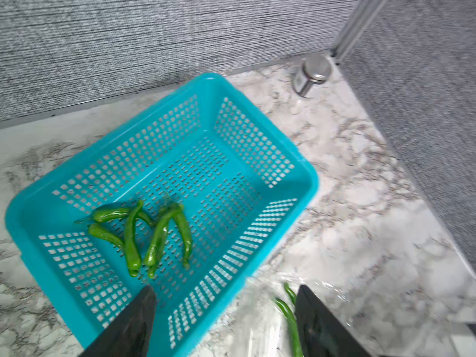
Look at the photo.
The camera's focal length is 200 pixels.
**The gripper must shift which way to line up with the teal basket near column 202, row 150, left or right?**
left

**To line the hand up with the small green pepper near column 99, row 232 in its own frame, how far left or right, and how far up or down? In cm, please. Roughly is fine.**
19 cm to the left, then 12 cm down

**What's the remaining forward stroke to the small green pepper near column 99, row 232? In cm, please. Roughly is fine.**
18 cm

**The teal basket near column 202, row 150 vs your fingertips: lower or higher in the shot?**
higher

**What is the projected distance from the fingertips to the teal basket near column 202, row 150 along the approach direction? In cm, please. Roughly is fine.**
32 cm

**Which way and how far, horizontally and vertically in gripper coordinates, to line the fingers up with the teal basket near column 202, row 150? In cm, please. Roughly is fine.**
4 cm to the left, then 4 cm down

